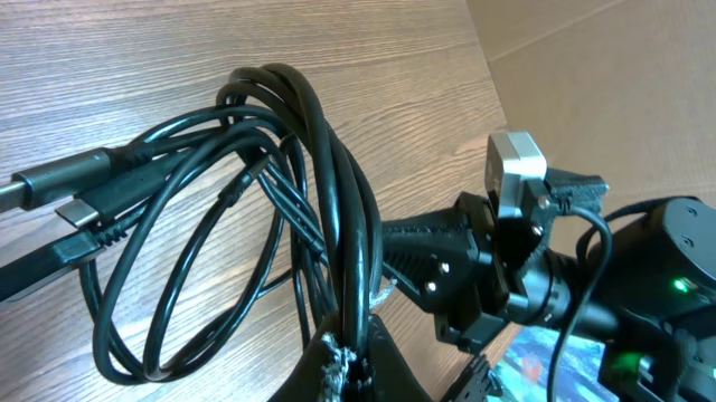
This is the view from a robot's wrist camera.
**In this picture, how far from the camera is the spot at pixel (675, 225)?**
It's roughly 197 mm from the lens.

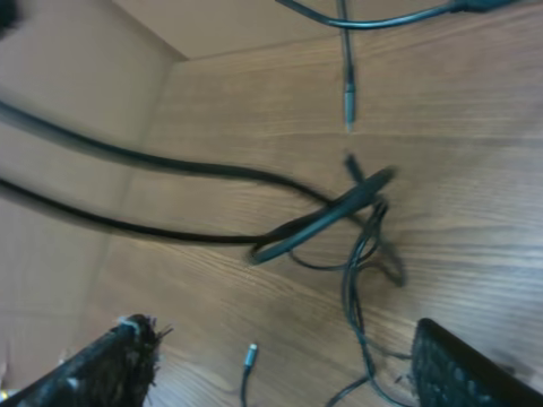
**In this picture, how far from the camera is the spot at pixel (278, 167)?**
It's roughly 565 mm from the lens.

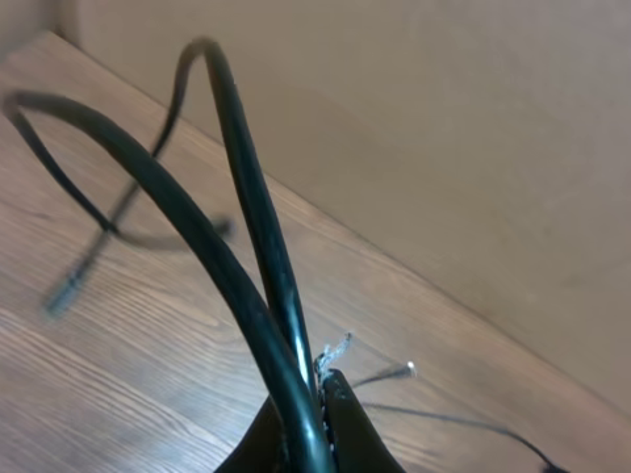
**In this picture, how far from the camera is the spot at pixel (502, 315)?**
It's roughly 744 mm from the lens.

